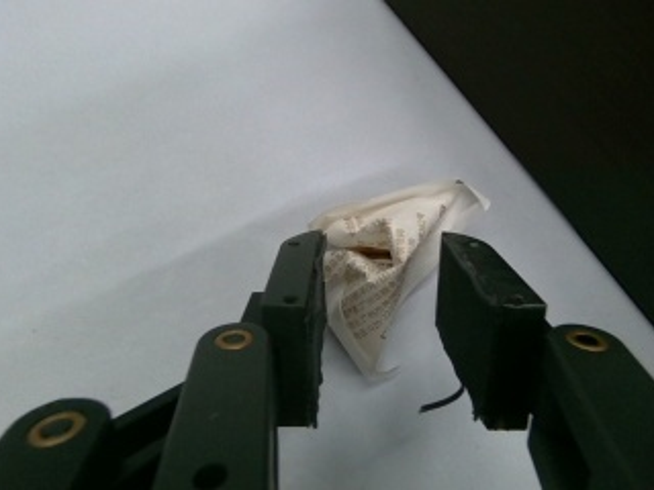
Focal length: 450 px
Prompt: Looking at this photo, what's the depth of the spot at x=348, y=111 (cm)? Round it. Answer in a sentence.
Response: It's about 14 cm away.

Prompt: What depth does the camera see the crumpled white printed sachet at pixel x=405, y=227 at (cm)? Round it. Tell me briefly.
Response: Close to 10 cm.

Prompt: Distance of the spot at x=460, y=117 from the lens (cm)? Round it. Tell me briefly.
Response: Approximately 14 cm.

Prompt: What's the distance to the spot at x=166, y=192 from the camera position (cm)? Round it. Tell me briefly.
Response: About 12 cm.

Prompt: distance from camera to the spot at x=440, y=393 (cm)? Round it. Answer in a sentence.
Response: It's about 12 cm away.

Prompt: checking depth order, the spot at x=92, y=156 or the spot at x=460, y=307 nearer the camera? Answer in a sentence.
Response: The spot at x=460, y=307 is nearer.

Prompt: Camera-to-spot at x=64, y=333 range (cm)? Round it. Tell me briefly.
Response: About 11 cm from the camera.

